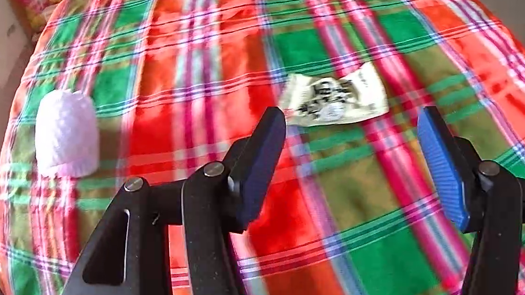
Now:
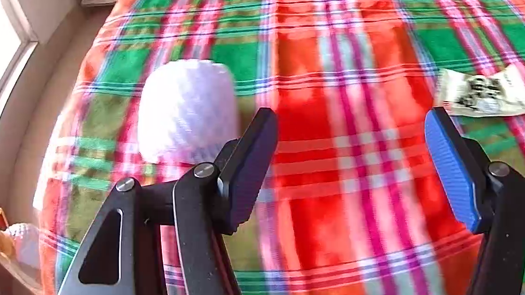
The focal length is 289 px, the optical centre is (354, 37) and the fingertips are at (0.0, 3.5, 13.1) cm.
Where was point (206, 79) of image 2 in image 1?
[67, 106]
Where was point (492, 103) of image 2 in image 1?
[338, 108]
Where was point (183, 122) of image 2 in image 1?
[56, 143]
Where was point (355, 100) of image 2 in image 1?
[196, 114]
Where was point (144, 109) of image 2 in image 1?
[37, 134]
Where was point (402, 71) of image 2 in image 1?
[246, 81]
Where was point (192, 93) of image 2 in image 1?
[59, 118]
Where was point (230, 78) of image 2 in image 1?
[88, 103]
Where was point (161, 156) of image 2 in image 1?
[56, 172]
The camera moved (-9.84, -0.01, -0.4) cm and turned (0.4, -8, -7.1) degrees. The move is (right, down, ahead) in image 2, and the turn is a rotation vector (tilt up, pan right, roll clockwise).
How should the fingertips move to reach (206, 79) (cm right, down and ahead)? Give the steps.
In image 1: (67, 106)
Lens distortion: too large to triangulate
Depth by eye: about 14.9 cm
Right of the camera: about -8.4 cm
Down from the camera: about 2.5 cm
Offset = (right, down, depth) - fingertips = (-8.4, 2.5, 14.9) - (0.0, 3.5, 13.1) = (-8.4, -1.0, 1.8) cm
Would closing now pinch that exact spot? no
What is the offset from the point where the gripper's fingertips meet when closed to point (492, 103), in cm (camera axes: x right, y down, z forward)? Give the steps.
In image 1: (338, 108)
Lens distortion: too large to triangulate
Depth by eye: about 20.6 cm
Right of the camera: about 11.0 cm
Down from the camera: about 5.3 cm
Offset = (right, down, depth) - fingertips = (11.0, 5.3, 20.6) - (0.0, 3.5, 13.1) = (11.0, 1.8, 7.5) cm
Would closing now pinch that exact spot? no
